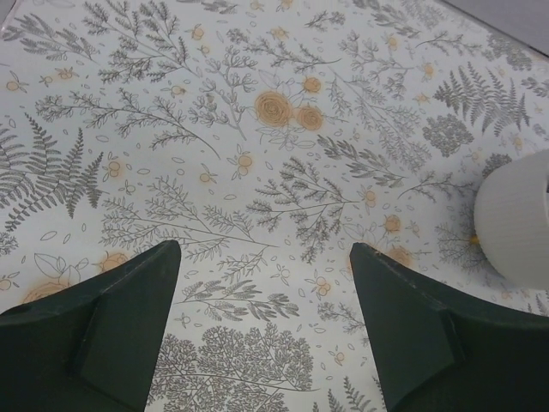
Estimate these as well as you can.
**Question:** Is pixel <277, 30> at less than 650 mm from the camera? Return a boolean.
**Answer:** true

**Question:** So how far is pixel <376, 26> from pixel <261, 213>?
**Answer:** approx. 279 mm

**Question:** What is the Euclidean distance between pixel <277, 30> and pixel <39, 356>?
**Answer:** approx. 380 mm

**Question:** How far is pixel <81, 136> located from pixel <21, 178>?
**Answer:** approx. 58 mm

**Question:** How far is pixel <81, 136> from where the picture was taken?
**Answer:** approx. 289 mm

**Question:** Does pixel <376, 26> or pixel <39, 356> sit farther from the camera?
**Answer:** pixel <376, 26>

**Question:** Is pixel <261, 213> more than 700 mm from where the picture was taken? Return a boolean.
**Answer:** false

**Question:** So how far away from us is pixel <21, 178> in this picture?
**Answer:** approx. 271 mm

